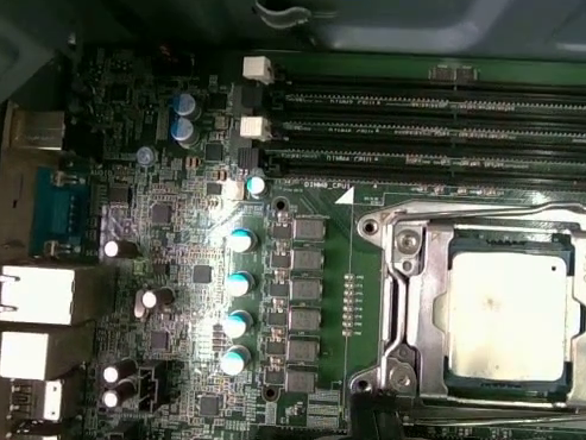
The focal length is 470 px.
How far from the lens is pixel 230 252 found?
0.17 m

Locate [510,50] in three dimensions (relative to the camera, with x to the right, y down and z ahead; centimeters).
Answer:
(7.6, -5.9, 16.0)

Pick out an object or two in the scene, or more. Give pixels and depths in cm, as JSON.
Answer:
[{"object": "cpu cover", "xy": [420, 306], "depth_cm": 15.6}]

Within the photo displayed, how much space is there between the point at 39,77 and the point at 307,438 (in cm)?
15.4

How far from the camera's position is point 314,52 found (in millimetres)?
172

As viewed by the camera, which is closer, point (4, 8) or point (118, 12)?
point (4, 8)

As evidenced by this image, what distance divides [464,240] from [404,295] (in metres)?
0.03

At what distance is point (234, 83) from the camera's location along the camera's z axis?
174 millimetres

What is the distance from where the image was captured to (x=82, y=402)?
0.556ft

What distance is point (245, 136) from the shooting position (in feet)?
0.51

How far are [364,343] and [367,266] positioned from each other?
0.03 metres

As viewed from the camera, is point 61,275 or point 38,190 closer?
point 61,275

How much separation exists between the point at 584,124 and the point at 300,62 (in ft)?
0.34

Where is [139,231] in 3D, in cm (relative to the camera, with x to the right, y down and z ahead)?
(-5.5, 0.4, 17.3)

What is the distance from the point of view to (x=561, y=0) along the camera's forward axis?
0.425 ft

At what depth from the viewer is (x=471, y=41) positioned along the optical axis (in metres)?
0.16

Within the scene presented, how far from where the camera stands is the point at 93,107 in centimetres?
17.8

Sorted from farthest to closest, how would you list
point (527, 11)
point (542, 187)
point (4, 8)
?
point (542, 187) > point (527, 11) > point (4, 8)
